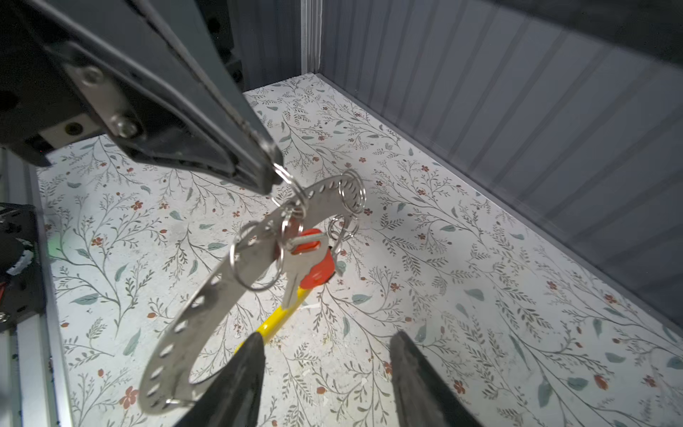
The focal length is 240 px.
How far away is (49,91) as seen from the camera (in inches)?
3.35

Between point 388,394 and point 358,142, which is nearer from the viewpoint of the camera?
point 388,394

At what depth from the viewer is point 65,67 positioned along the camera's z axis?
0.244ft

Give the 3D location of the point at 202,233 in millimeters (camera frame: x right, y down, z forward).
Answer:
(-218, 41, 414)

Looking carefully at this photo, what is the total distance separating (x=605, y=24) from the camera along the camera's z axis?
32.9cm

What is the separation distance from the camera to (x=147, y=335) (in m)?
0.318

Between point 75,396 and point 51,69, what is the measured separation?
37.4 cm

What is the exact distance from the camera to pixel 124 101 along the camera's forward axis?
0.292 ft

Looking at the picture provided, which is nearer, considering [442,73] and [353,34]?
[442,73]

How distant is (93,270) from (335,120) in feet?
1.848

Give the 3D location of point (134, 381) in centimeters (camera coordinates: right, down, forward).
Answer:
(-23.4, 19.6, 28.9)

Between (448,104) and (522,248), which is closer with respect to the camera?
(522,248)

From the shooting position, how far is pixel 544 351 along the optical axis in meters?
0.344

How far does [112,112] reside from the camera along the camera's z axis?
9.1 cm

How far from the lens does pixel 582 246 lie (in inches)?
18.07

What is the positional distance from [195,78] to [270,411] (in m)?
0.336

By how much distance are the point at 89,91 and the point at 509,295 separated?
51.6cm
